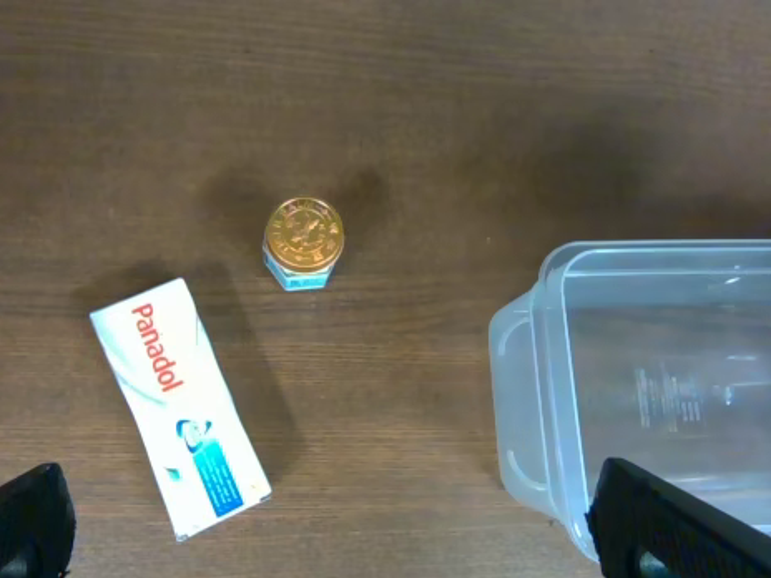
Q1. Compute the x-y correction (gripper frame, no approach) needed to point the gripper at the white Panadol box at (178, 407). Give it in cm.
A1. 7.8 cm left and 9.2 cm down.

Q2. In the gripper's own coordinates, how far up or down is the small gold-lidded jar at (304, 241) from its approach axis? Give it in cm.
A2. 2.1 cm down.

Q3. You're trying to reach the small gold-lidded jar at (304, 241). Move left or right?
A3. Left.

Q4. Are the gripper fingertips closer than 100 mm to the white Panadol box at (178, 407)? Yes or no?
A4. No.

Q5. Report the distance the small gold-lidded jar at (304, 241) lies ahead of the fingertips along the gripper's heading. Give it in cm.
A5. About 18.6 cm.

